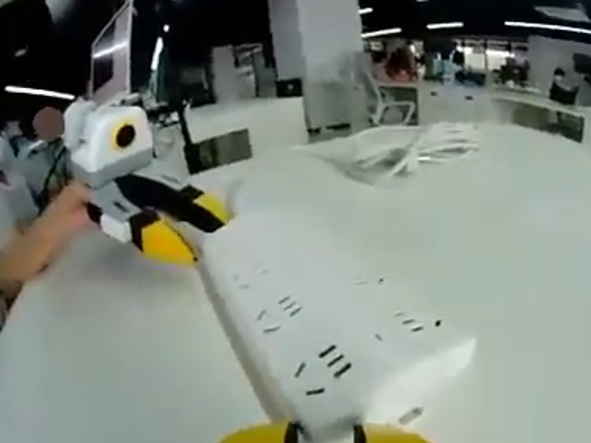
farther from lens, the surface at (102, 371) or the surface at (315, 393):
The surface at (102, 371).
estimated depth of the surface at (343, 14):
4.03m.
the surface at (319, 77) vs the surface at (212, 151) farther:
The surface at (319, 77).
estimated 3D distance, the surface at (212, 151) to the surface at (102, 371):
1.96m.
range the surface at (319, 77) to the surface at (343, 14):
1.07m.
depth order the surface at (451, 225) vs the surface at (343, 113) - farther:
The surface at (343, 113).
spatial distance the surface at (315, 393) to the surface at (451, 225):
0.23m.
